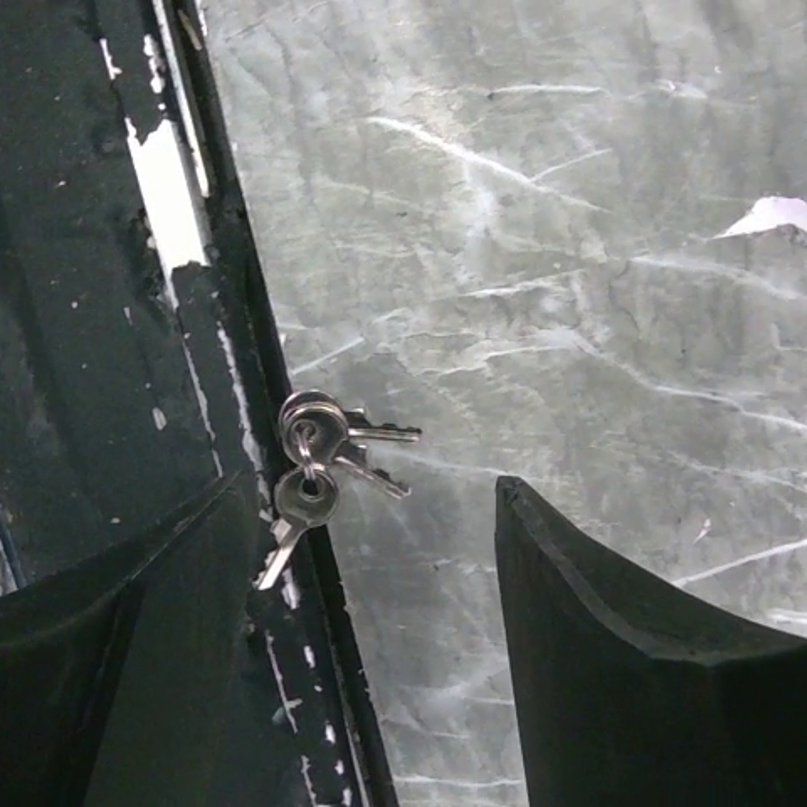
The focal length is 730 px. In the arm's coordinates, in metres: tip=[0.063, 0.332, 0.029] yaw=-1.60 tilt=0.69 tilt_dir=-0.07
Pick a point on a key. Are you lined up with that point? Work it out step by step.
Key: at (305, 500)
Spot straight below the gripper: (372, 465)
Offset right in the image ≈ -0.016 m
Offset up in the image ≈ -0.008 m
Image right, in the arm's axes = (cos(yaw), sin(yaw)) = (cos(-1.60), sin(-1.60)) = (-0.029, -1.000)
Image up, in the arm's axes = (-sin(yaw), cos(yaw)) = (1.000, -0.029)
Move = offset right · image right + offset up · image up = -0.016 · (-0.029, -1.000) + (-0.008) · (1.000, -0.029) = (-0.008, 0.016) m
Target = tip + move = (0.063, 0.332) + (-0.008, 0.016) = (0.055, 0.348) m
Length of the move = √((-0.008)² + 0.016²) = 0.018 m
Lined up (within 0.02 m)? 0.018 < 0.02, so yes
